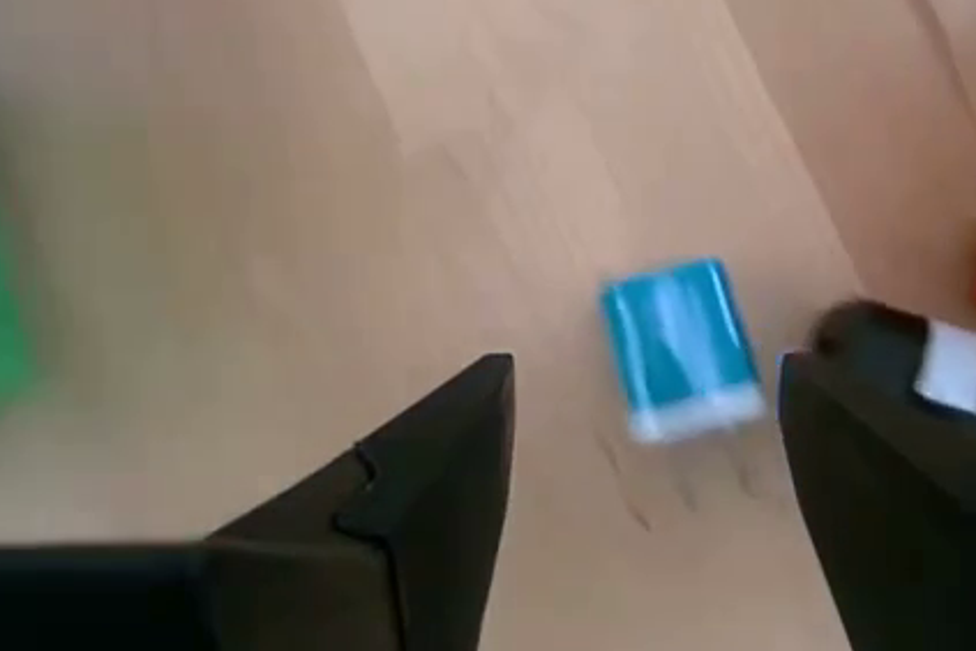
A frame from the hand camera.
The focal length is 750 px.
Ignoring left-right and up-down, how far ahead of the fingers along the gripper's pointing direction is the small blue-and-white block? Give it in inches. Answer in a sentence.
The small blue-and-white block is 1.6 in ahead.

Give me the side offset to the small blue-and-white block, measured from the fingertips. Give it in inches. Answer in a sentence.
My estimate is 0.3 in to the right.

